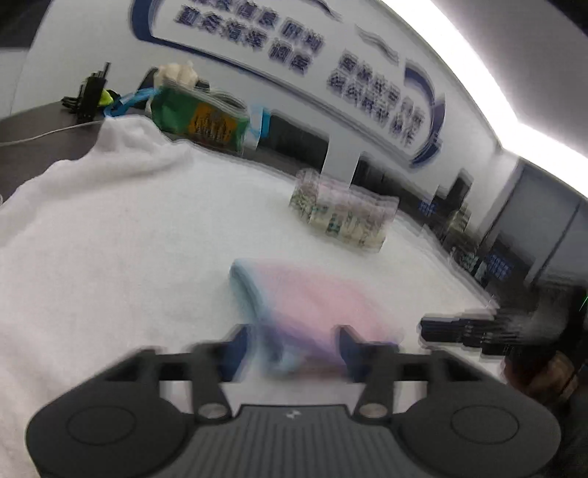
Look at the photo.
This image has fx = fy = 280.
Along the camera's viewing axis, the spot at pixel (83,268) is 0.6 feet out.
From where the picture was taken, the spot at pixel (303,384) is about 0.6 feet away.
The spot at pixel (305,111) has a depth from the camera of 7.9 feet.
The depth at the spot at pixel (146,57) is 5.3 feet.
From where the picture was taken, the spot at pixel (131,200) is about 0.9 feet away.
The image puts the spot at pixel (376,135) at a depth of 9.1 feet.
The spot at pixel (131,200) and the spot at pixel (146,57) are 8.1 feet apart.
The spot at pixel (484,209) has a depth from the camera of 11.4 feet.
